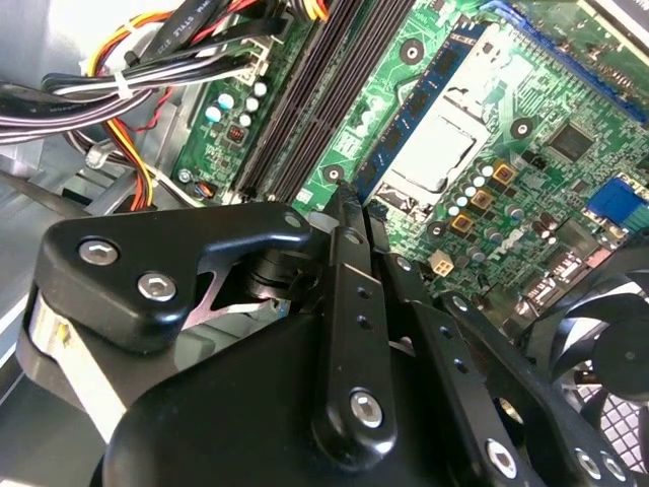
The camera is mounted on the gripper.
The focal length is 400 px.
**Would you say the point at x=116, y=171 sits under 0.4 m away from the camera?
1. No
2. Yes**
2

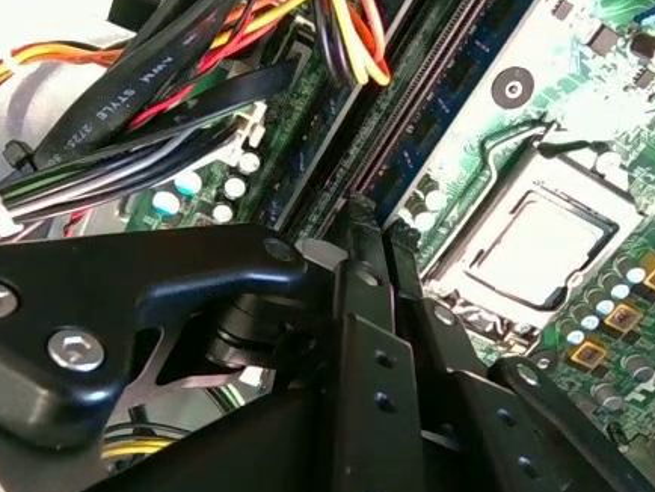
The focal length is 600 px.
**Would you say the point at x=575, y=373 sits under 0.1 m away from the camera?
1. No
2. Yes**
1

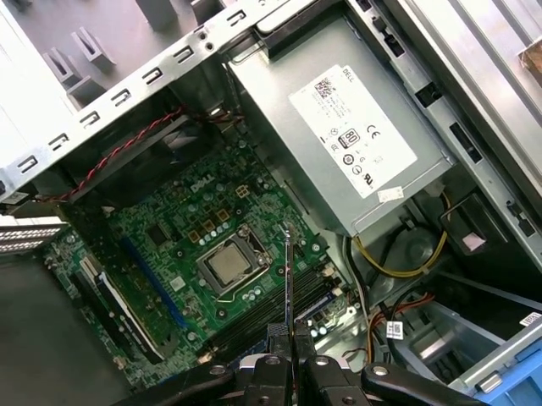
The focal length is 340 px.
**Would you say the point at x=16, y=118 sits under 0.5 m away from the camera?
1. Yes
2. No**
1

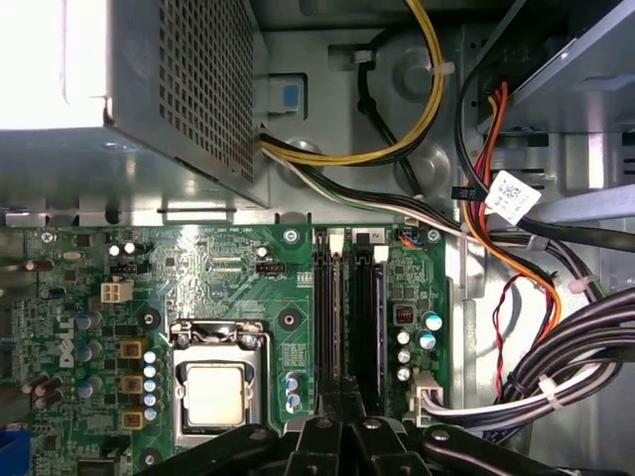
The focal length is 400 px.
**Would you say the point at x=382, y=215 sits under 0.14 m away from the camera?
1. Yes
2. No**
2

